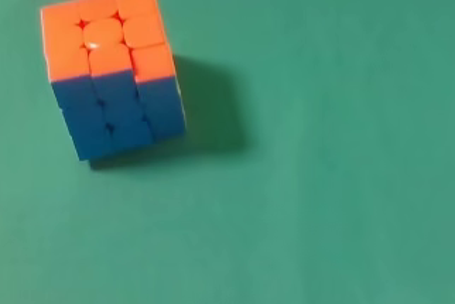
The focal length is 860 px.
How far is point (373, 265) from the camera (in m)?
0.401
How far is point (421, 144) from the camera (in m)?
0.444
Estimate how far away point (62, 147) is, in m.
0.448
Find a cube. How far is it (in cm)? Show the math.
Location: (110, 65)
Opposite edges: (53, 86), (173, 59)
Span in the image = √((173 - 53)² + (86 - 59)²) = 123 px
True span ≈ 5.7 cm
Depth = focal length · true span / span in the image = 860 · 5.7 / 123 = 39.9 cm
